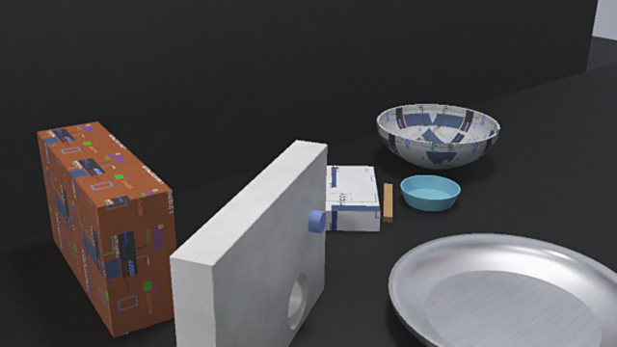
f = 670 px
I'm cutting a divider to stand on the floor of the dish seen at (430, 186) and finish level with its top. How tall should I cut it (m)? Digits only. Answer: 0.013
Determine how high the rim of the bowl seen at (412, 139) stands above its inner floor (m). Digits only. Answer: 0.044
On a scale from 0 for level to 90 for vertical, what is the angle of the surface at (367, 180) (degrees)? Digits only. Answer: 0
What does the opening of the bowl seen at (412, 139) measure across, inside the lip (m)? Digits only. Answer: 0.135
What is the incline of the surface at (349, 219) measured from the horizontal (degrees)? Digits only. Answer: 90
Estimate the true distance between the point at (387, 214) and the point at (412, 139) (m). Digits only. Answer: 0.112
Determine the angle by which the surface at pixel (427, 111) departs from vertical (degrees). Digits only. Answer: 11
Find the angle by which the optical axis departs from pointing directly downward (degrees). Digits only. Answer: 67
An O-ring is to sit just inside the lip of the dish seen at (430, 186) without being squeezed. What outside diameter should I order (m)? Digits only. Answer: 0.057
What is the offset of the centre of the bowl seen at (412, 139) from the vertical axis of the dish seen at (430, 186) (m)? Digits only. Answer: 0.113
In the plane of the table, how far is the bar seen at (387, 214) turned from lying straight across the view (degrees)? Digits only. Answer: 84
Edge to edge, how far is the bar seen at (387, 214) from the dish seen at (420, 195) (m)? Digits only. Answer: 0.010
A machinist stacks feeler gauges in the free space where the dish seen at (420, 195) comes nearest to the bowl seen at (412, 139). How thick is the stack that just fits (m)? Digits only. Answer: 0.022
